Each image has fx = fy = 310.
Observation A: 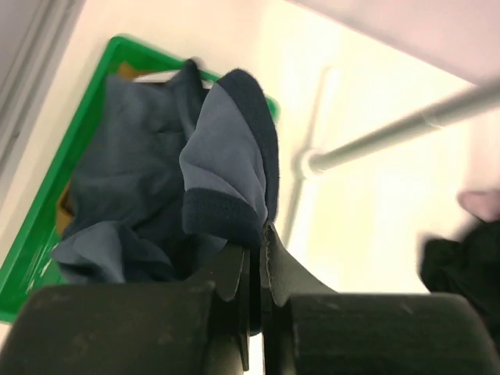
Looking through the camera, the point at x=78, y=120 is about 37.8 cm away.
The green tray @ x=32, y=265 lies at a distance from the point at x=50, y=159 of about 14.4 cm.
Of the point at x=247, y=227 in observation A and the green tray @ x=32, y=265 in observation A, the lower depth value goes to the point at x=247, y=227 in observation A.
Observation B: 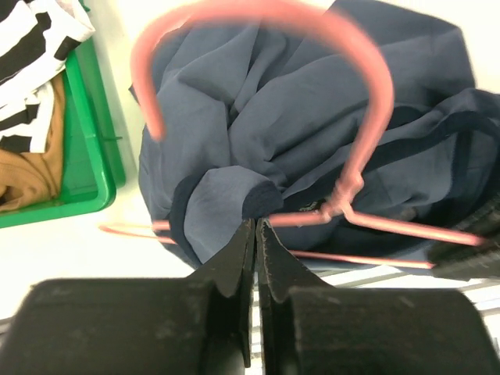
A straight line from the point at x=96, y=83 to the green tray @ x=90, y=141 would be 7.0 cm long.
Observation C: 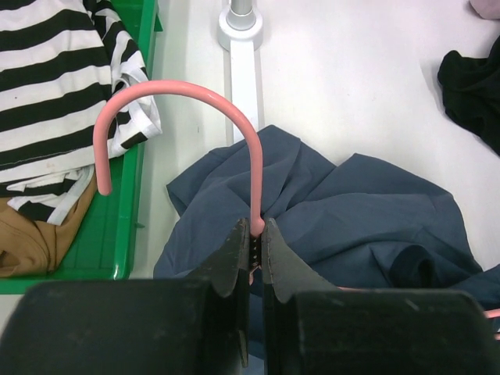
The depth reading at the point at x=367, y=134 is 36.4 cm.
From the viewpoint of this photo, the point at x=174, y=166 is 34.3 cm away.
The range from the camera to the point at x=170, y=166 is 34.3 cm.
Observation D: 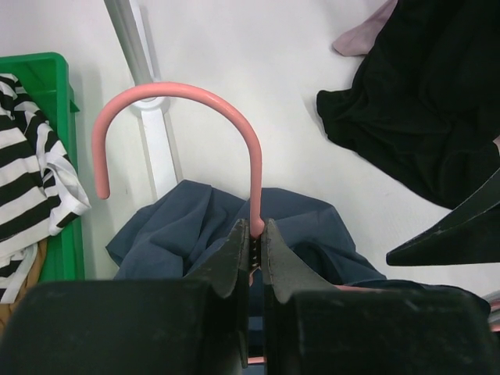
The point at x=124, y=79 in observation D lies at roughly 47.1 cm from the camera.
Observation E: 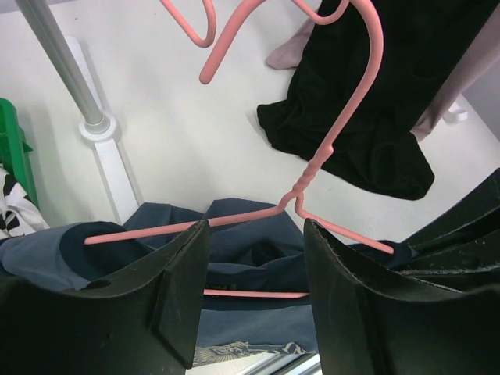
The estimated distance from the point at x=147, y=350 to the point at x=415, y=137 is 58.5 cm.
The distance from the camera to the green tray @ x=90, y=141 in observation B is 25.5 cm.
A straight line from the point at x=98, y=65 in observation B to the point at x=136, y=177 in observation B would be 11.9 cm long.
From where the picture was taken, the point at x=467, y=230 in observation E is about 18.9 cm away.
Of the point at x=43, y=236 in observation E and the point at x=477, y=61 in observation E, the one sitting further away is the point at x=477, y=61 in observation E.
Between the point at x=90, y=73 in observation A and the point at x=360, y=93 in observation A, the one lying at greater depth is the point at x=360, y=93 in observation A.
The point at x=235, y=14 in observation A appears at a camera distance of 52.9 cm.
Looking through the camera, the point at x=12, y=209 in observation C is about 30.2 cm away.
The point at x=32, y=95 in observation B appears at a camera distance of 29.2 cm.
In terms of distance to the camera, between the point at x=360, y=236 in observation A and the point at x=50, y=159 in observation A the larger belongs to the point at x=360, y=236 in observation A.
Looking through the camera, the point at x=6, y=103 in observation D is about 37.4 cm away.
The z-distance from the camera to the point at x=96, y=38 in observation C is 31.3 cm.
